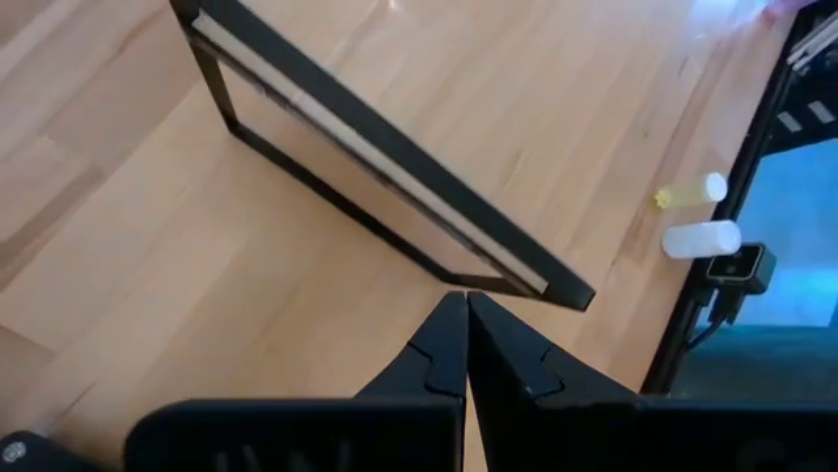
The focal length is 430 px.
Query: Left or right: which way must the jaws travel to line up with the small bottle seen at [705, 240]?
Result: Right
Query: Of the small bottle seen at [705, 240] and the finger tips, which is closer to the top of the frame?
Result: The small bottle seen at [705, 240]
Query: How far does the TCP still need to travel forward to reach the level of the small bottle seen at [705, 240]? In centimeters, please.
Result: 27.6 cm
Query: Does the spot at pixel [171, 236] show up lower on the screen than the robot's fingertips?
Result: No
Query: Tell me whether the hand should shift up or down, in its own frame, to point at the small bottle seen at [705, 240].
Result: Down
